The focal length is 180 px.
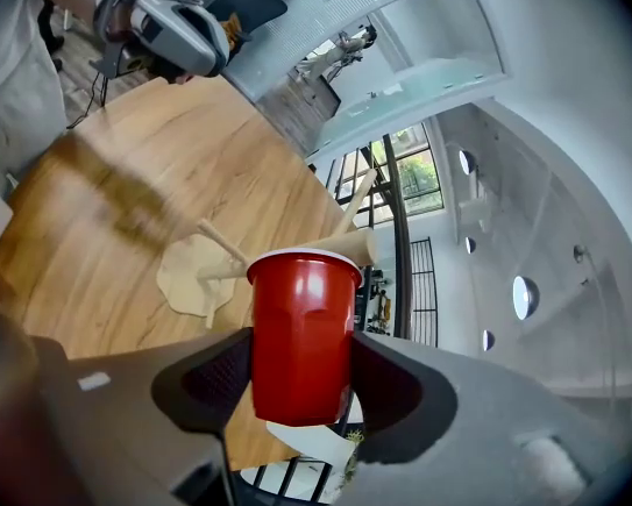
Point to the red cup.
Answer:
(300, 333)

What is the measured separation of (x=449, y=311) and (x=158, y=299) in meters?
7.09

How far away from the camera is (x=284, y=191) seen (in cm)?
52.8

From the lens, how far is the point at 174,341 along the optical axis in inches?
9.54

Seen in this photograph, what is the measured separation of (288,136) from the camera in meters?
1.91

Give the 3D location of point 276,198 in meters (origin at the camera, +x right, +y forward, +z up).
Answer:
(-0.116, 0.496, 0.163)

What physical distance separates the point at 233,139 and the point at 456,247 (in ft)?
25.86

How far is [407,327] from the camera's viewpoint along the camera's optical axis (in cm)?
71.2

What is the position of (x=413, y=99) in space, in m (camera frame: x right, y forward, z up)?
(0.969, 1.228, 1.444)

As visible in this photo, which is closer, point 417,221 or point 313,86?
point 313,86

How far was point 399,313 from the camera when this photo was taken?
2.485 ft

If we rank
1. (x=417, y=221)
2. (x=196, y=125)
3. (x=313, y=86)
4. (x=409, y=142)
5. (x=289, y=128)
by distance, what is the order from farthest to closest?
1. (x=417, y=221)
2. (x=409, y=142)
3. (x=313, y=86)
4. (x=289, y=128)
5. (x=196, y=125)

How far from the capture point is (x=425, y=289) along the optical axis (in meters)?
5.97

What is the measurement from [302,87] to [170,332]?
3697 mm

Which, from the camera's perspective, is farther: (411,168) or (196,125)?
(411,168)

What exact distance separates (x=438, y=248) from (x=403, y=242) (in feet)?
22.95

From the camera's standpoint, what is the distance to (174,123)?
0.26m

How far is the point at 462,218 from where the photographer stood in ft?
11.76
